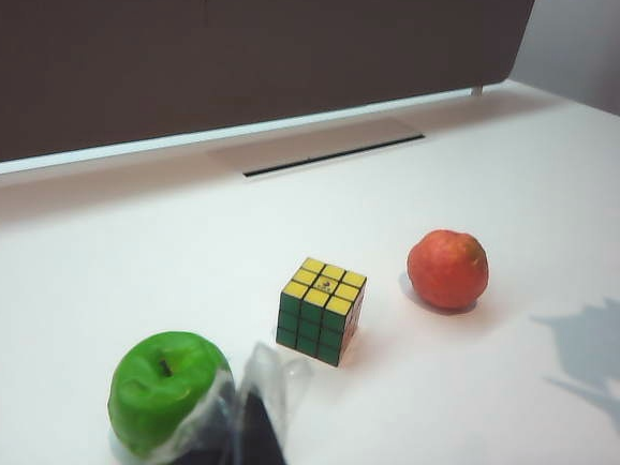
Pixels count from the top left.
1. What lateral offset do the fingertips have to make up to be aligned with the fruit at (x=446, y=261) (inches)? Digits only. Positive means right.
+6.0
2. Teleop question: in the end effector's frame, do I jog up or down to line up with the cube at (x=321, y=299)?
down
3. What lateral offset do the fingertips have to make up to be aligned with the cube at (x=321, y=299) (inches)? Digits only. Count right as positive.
+1.4
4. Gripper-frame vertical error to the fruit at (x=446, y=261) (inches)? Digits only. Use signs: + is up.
-7.0
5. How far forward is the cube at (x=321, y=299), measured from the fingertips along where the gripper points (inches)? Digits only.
9.4
